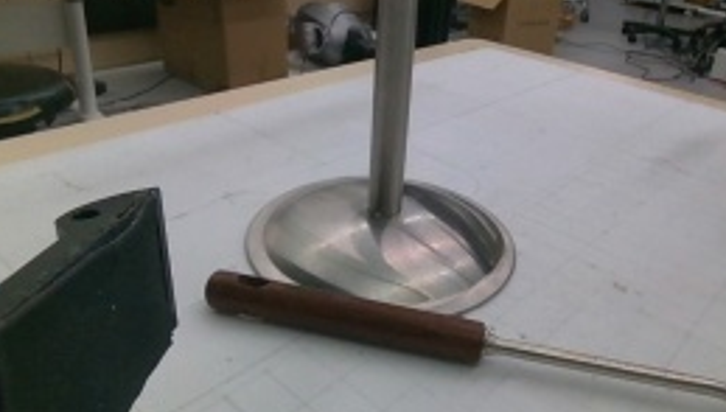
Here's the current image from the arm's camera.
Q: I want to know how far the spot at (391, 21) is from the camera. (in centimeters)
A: 28.4 centimeters.
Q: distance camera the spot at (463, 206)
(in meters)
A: 0.377 meters.
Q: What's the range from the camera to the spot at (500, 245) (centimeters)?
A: 34.1 centimeters.
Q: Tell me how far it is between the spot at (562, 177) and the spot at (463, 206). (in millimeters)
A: 101 millimeters.
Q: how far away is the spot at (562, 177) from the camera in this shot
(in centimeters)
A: 43.3 centimeters.
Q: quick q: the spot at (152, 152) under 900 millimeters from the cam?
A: Yes.
